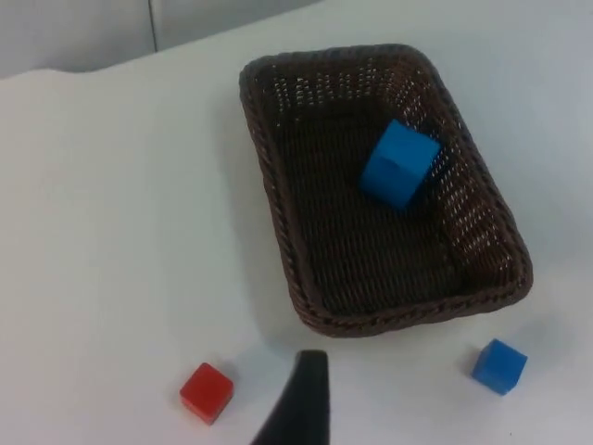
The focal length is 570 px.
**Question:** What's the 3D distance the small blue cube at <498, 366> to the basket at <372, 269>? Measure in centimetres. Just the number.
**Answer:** 12.8

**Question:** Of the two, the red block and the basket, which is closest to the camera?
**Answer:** red block

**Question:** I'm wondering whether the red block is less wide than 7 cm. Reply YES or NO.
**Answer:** YES

